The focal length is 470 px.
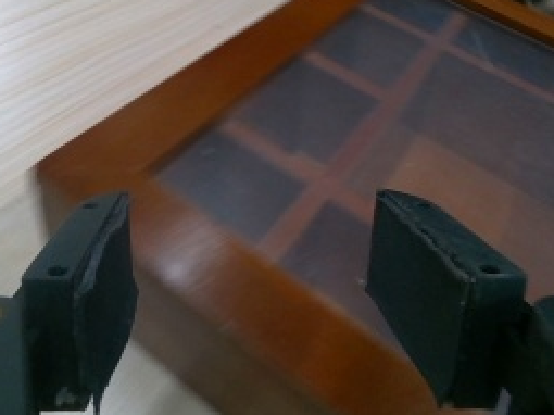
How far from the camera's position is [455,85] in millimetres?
233

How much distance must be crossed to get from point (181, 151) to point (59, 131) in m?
0.092

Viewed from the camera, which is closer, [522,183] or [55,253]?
[55,253]

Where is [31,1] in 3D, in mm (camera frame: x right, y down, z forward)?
(-153, -130, 272)

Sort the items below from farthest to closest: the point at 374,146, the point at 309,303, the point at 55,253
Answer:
the point at 374,146 → the point at 309,303 → the point at 55,253

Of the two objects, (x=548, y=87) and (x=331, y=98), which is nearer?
(x=331, y=98)

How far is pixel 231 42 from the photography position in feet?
0.659

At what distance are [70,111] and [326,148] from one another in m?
0.132

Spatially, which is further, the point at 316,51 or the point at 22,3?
the point at 22,3

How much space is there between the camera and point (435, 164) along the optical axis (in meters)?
0.198

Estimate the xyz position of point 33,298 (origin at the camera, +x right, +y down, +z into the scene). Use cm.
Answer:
(-3.5, 1.3, 6.4)

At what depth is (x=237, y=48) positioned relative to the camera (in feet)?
0.655

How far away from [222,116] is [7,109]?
120 millimetres

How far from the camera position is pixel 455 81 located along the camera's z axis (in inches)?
9.22

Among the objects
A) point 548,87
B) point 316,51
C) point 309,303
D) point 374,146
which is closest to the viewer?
point 309,303

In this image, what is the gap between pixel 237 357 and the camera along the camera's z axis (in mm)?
127

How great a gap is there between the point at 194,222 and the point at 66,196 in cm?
3.8

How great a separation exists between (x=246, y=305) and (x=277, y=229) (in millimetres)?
36

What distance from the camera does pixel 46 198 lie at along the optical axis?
140 mm

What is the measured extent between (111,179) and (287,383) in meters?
0.076

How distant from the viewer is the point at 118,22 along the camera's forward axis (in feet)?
0.922

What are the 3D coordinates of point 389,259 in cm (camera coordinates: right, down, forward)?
(2.1, 1.0, 9.6)

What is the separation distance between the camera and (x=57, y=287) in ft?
0.209
